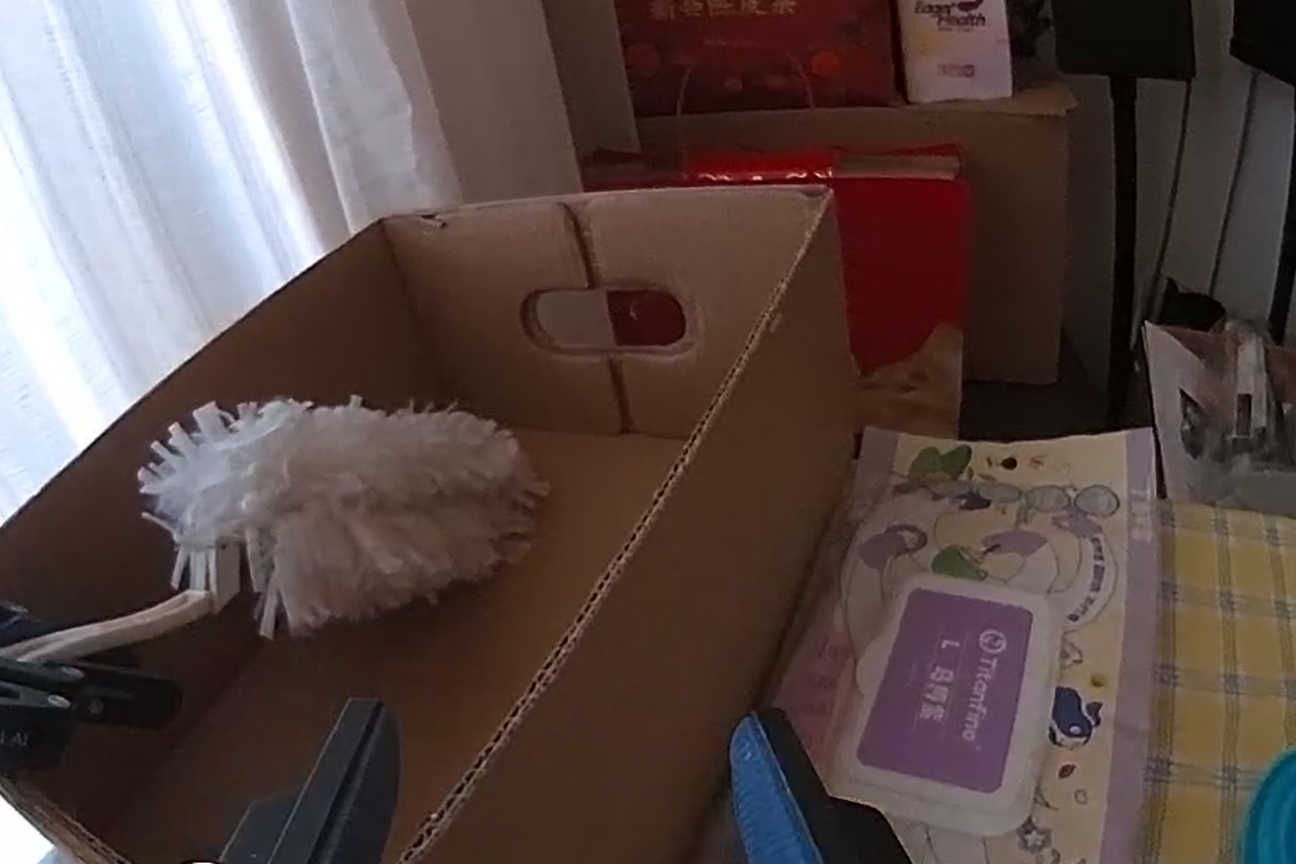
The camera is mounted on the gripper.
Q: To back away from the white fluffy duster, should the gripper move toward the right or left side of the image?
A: right
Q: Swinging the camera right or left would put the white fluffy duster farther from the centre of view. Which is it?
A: right
